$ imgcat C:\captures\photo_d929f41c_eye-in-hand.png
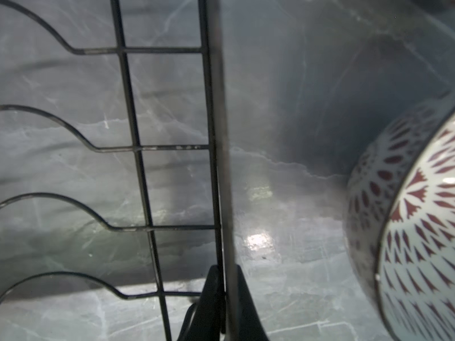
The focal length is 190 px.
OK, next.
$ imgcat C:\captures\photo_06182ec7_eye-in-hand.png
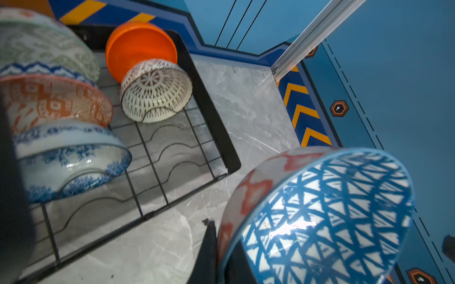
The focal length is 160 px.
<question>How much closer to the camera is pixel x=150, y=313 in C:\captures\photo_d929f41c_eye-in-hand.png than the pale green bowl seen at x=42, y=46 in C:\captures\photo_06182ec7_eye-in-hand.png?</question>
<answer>41 mm</answer>
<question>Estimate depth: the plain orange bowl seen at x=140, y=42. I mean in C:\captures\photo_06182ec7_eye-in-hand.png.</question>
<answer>246 mm</answer>
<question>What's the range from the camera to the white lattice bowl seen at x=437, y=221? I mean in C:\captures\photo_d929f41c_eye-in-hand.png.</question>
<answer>117 mm</answer>
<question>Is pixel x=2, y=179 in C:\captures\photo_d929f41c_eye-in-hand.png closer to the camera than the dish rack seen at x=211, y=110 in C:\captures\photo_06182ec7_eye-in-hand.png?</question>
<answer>yes</answer>
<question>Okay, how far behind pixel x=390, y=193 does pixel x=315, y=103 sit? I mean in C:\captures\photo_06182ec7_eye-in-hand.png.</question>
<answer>399 mm</answer>
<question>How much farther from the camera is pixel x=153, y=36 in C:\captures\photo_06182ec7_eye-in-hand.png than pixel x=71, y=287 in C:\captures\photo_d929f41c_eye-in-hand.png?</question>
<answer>131 mm</answer>
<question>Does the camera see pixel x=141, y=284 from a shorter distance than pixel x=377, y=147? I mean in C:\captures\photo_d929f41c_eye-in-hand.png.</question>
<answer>no</answer>
